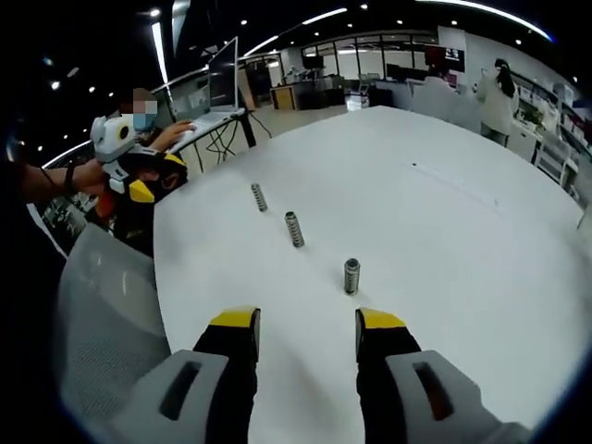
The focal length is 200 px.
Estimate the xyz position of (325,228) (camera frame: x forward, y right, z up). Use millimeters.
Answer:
(301, 33, -4)

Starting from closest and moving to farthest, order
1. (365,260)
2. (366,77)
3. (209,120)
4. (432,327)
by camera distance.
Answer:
(432,327), (365,260), (209,120), (366,77)

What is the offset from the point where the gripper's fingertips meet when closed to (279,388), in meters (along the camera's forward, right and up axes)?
(0.024, -0.029, -0.105)

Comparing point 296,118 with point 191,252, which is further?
point 296,118

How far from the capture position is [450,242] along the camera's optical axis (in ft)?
0.77

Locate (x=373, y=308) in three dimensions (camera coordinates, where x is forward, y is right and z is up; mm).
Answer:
(199, 79, -94)

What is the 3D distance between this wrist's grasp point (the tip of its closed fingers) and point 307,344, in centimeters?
8.7

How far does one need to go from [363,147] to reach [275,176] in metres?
0.26

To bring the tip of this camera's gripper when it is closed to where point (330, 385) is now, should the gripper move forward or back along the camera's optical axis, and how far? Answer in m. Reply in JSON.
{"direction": "forward", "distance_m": 0.020}

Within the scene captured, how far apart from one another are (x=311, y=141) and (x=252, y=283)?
0.49m

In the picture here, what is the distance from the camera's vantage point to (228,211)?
1.248 feet

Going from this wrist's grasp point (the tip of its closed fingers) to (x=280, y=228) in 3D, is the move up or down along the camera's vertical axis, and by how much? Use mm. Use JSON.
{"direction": "up", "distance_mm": 59}

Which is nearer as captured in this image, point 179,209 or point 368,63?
point 179,209

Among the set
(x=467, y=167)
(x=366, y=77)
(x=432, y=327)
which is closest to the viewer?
(x=432, y=327)

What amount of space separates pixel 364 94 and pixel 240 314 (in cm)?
556.3

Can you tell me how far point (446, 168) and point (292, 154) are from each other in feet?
1.37

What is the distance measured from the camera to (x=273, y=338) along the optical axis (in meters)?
0.19

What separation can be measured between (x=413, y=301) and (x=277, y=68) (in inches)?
248.62

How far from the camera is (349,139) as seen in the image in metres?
0.55

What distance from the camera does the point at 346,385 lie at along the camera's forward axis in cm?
14.3

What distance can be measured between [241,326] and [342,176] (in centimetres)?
37.1

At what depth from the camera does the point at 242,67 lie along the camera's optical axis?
4152mm

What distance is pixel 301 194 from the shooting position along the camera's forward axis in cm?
37.6

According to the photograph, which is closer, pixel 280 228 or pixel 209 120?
pixel 280 228

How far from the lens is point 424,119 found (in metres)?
0.69

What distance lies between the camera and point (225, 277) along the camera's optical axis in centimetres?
26.3

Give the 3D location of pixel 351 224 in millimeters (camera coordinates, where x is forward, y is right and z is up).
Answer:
(299, 75, 3)
